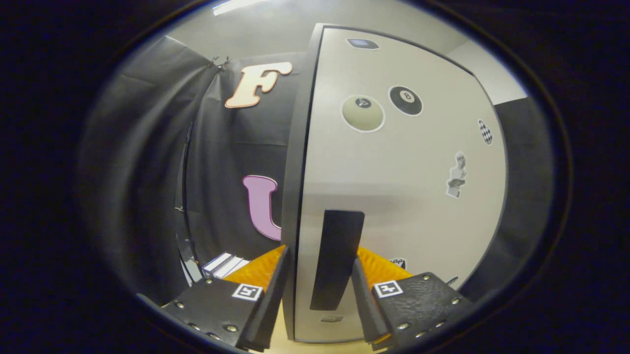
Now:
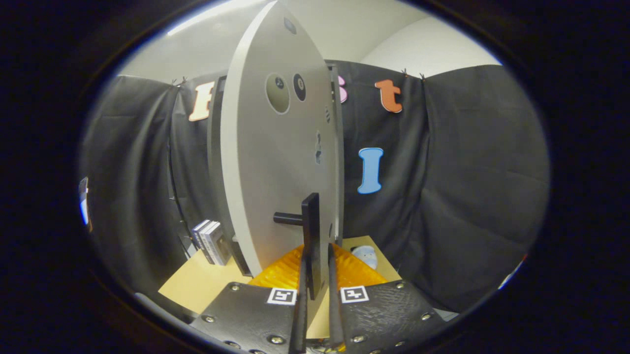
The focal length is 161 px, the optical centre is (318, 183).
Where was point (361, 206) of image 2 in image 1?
hidden
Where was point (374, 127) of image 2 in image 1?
hidden
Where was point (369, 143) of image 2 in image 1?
hidden
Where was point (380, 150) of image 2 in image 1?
hidden
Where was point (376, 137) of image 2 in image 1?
hidden
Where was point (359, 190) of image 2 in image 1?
hidden
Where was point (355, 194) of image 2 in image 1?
hidden
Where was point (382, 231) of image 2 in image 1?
hidden
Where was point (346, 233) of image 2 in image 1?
hidden
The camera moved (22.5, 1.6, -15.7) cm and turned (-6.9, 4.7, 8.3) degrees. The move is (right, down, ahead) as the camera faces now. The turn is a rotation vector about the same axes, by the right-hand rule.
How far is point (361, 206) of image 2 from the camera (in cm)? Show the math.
Same point in image 1: hidden, so can't triangulate
Depth ≈ 98.6 cm
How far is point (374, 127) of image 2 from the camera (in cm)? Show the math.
Same point in image 1: hidden, so can't triangulate
Depth ≈ 83.0 cm
